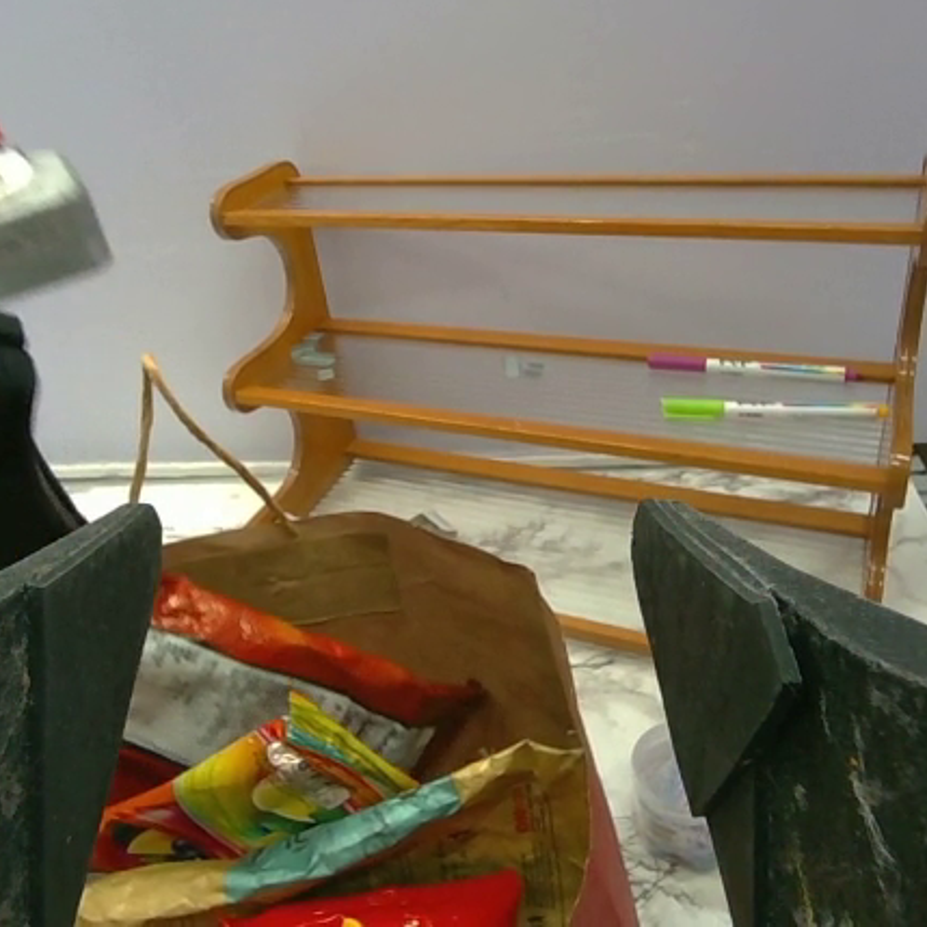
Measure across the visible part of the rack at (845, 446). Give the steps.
Physical size ≈ 48.9 cm
Edge pixels: (225, 386), (912, 376)
Size in pixels = √((912 - 225)² + (386 - 376)²) = 687 px
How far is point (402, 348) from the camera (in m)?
0.732
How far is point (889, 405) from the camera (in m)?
0.538
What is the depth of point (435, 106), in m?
0.680
